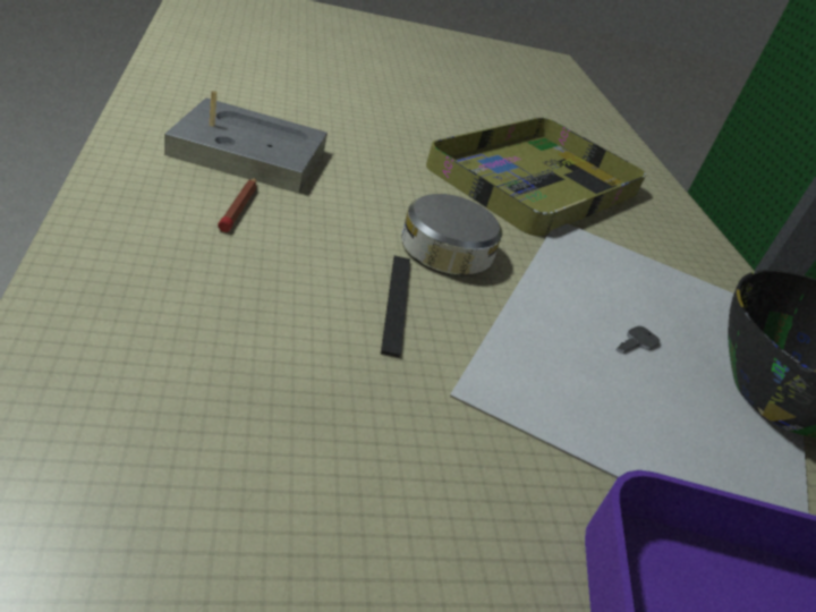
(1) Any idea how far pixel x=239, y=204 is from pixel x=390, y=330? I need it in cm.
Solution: ~18.1 cm.
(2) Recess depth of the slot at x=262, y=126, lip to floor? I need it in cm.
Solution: ~0.6 cm.
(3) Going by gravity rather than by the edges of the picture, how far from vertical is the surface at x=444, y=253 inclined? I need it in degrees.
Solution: ~0°.
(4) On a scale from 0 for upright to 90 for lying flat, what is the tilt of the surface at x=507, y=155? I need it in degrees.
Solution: ~90°.
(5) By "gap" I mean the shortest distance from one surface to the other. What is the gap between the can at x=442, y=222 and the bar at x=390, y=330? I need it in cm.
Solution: ~0.4 cm.
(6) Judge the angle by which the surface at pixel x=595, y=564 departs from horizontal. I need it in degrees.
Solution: ~90°.
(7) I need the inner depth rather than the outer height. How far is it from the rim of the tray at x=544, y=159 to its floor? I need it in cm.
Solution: ~2.4 cm.
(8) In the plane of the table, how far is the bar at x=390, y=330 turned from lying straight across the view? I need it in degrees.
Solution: ~87°.
